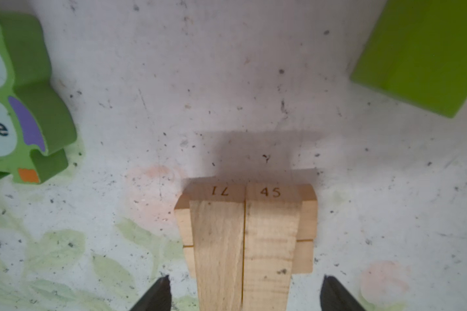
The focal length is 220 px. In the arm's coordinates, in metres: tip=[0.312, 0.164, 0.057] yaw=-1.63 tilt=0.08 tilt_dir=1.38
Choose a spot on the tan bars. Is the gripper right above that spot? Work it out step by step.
Tan bars: pixel (244, 248)
Spot straight below the gripper: (245, 260)
Gap right in the picture ≈ -0.001 m
Gap up in the picture ≈ 0.007 m
Picture right, in the arm's axes = (cos(yaw), sin(yaw)) = (cos(-1.63), sin(-1.63)) = (-0.059, -0.998)
Picture up, in the arm's axes = (-sin(yaw), cos(yaw)) = (0.998, -0.059)
Move = gap right × picture right + gap up × picture up = -0.001 × (-0.059, -0.998) + 0.007 × (0.998, -0.059) = (0.007, 0.001) m
New position = tip + move = (0.312, 0.164) + (0.007, 0.001) = (0.319, 0.165) m
Distance to move = √(0.007² + 0.001²) = 0.007 m
Lined up (within 0.02 m)? 0.007 < 0.02, so yes
